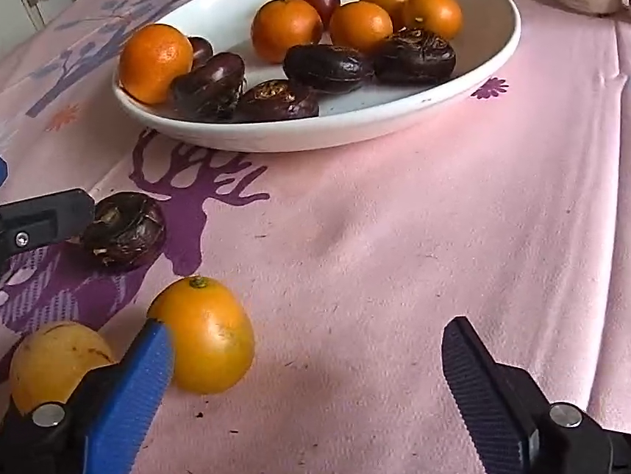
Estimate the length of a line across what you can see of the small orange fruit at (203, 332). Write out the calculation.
True size ~ 3.8 cm
Edge pixels: (182, 278), (227, 390)
Apparent size = sqrt((227 - 182)**2 + (390 - 278)**2) = 121 px
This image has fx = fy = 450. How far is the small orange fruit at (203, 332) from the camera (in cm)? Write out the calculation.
Depth = focal length * true size / apparent size = 450 * 3.8 / 121 = 14.1 cm
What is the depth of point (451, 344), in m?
0.105
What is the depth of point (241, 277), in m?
0.177
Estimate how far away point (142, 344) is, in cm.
9.6
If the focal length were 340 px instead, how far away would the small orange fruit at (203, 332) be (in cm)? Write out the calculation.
Depth = focal length * true size / apparent size = 340 * 3.8 / 121 = 10.7 cm
